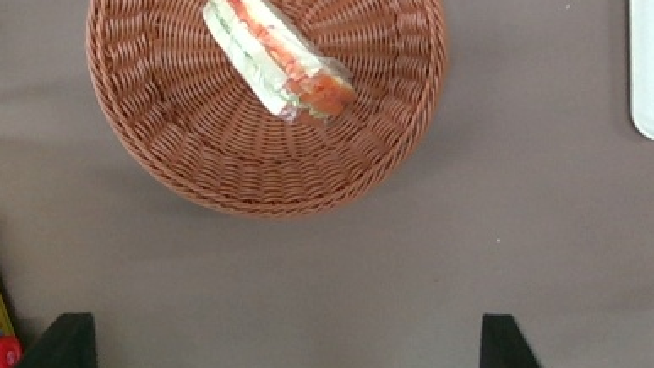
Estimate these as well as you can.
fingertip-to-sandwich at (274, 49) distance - 340 mm.
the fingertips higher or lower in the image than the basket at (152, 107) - Lower.
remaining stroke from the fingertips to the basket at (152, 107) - 421 mm.
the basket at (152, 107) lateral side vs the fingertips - Left.
